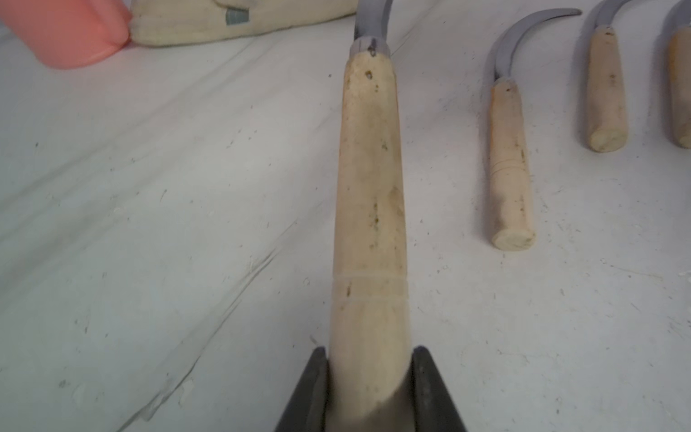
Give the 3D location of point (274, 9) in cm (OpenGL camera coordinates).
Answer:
(-7.0, 19.5, -30.2)

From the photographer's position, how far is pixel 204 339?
18.3 cm

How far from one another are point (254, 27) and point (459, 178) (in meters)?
0.248

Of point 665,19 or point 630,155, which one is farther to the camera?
point 665,19

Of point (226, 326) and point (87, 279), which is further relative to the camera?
point (87, 279)

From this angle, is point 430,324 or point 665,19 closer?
point 430,324

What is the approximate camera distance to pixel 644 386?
5.67 inches

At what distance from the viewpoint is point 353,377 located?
78 mm

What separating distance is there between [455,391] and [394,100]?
5.33 inches

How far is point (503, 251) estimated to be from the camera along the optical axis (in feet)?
0.599

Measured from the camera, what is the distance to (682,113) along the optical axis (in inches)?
7.60

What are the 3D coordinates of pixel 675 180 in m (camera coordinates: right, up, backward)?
(0.229, 0.022, -0.189)

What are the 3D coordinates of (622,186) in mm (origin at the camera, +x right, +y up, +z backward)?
(191, 19, -192)

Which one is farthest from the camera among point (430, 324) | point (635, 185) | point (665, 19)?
point (665, 19)

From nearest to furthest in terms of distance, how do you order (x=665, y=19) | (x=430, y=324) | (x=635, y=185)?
(x=430, y=324), (x=635, y=185), (x=665, y=19)

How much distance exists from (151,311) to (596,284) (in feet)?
0.849

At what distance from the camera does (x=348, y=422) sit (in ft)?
0.240

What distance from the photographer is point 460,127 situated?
23.0 centimetres

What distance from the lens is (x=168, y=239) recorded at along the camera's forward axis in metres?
0.215

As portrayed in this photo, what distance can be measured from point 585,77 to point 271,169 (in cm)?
27.7

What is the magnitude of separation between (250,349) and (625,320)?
20.5cm

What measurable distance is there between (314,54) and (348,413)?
0.948 ft

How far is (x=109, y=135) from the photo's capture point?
26.6 cm
